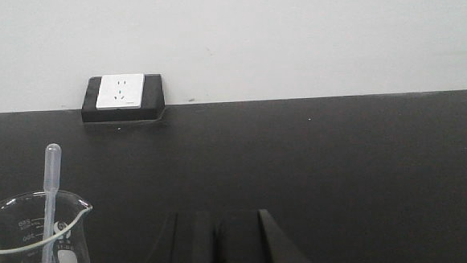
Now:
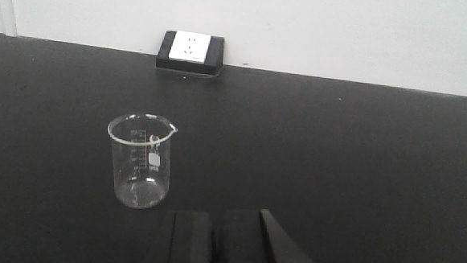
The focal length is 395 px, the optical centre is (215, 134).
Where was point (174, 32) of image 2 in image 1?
[98, 78]
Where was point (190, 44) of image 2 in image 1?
[120, 88]
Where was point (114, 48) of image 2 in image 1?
[30, 110]
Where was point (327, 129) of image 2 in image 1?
[307, 158]
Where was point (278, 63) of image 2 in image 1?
[229, 92]
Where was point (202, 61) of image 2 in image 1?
[138, 105]
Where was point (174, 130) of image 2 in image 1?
[86, 209]
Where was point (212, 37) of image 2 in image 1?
[146, 75]
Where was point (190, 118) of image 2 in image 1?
[129, 179]
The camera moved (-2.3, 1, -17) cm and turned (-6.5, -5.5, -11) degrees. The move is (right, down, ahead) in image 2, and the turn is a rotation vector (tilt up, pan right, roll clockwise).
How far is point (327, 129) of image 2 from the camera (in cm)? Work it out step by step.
In image 1: (307, 158)
Lens distortion: small
With the camera's turn undone = (307, 158) rotated by (6.5, 5.5, 11) degrees = (345, 135)
Shift in x = 345 - 327 = 18 px
Pixels from centre = 345 - 215 = 130 px
Depth = (focal length · move right - pixels from centre · move ahead) / shift = (395 · (-2.3) - 130 · (-17)) / 18 = (-908.5 - (-2210)) / 18 = 1301.5 / 18 = 72.3 cm
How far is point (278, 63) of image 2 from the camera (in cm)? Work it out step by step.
In image 1: (229, 92)
Lens distortion: small
With the camera's turn undone = (229, 92) rotated by (6.5, 5.5, 11) degrees = (280, 53)
Shift in y = 53 - 63 = -10 px
Pixels from centre = 53 - 134 = -81 px
Depth = (focal length · move down - pixels from centre · move ahead) / shift = (395 · 1 - (-81) · (-17)) / (-10) = (395 - 1377) / (-10) = -982 / (-10) = 98.2 cm
